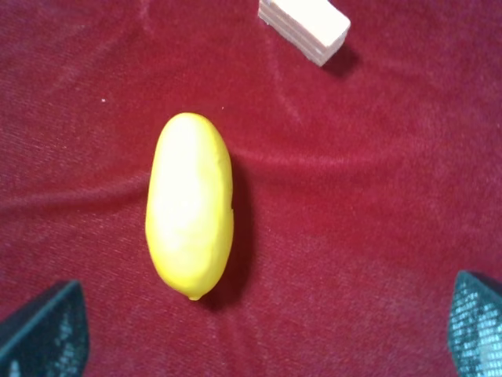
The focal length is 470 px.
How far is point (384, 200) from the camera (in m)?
0.353
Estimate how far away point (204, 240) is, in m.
0.293
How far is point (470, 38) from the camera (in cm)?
37.5
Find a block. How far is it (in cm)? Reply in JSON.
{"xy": [311, 23], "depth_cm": 34.0}
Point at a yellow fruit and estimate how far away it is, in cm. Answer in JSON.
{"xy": [189, 224], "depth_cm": 29.0}
